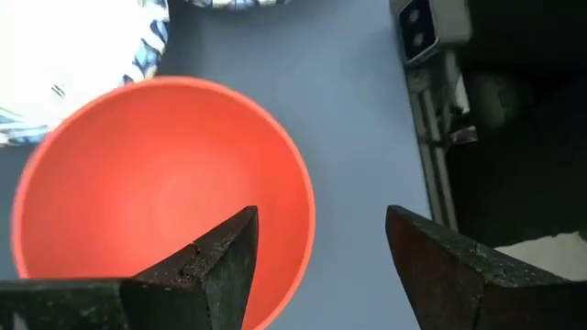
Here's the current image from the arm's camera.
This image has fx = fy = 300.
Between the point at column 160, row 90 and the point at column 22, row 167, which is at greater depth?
The point at column 22, row 167.
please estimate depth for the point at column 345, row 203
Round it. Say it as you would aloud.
Twenty-five centimetres.
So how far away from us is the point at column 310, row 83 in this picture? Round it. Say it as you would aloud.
Twenty-five centimetres.
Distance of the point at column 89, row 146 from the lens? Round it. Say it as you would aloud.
Seventeen centimetres.
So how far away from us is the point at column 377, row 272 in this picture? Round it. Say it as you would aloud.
Twenty-four centimetres.
